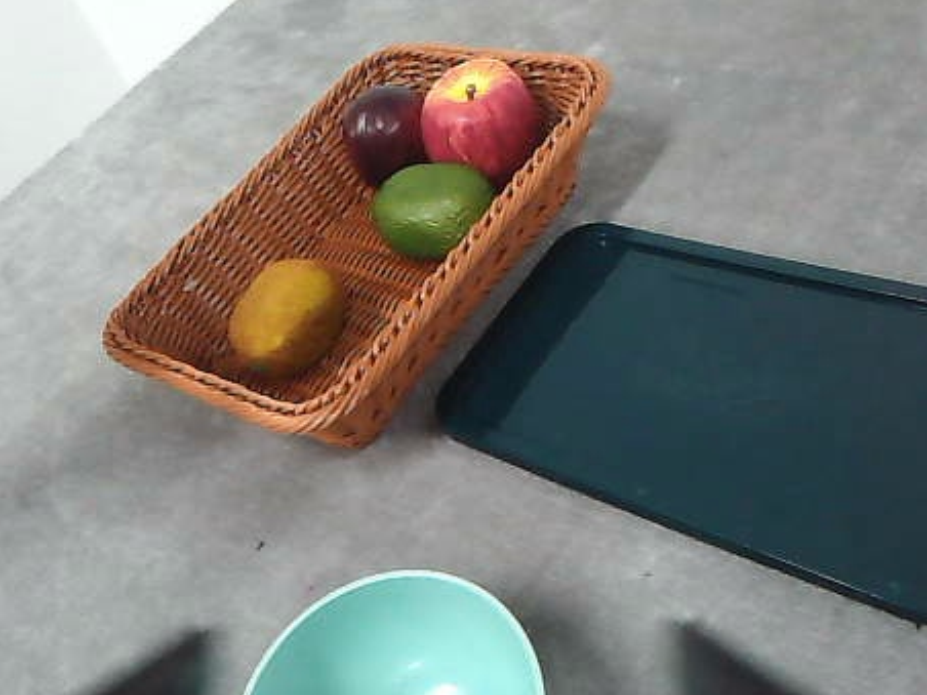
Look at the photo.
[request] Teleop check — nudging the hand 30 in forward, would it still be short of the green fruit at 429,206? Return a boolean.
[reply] false
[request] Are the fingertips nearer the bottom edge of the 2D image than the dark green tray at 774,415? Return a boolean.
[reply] True.
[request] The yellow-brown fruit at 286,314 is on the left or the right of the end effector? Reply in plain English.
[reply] To center on the yellow-brown fruit at 286,314, the arm must translate left.
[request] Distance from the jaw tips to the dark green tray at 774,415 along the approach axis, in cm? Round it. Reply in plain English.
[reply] The forward distance from the fingertips along the tool axis to the dark green tray at 774,415 is 29 cm.
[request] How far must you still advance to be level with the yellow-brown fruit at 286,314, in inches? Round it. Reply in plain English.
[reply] The gripper's remaining advance to be level with the yellow-brown fruit at 286,314 is 15 in.
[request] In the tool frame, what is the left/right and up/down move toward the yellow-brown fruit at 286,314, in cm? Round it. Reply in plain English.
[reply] The sideways and vertical offset from the gripper's axis to the yellow-brown fruit at 286,314 is 8 cm left and 5 cm down.
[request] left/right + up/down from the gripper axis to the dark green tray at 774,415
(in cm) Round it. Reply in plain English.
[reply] The sideways and vertical offset from the gripper's axis to the dark green tray at 774,415 is 15 cm right and 7 cm down.
